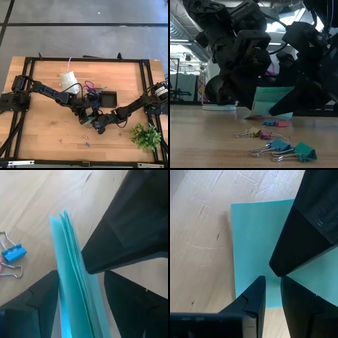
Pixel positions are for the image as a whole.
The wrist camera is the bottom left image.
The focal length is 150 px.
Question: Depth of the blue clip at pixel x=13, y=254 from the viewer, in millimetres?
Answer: 100 mm

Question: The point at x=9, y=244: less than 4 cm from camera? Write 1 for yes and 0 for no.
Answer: 0

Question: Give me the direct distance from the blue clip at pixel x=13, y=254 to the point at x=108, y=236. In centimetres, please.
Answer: 6.5 cm

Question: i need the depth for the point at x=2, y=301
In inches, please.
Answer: 3.5 in

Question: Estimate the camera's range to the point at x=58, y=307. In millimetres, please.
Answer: 107 mm

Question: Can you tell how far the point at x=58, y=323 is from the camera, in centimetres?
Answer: 10.5 cm

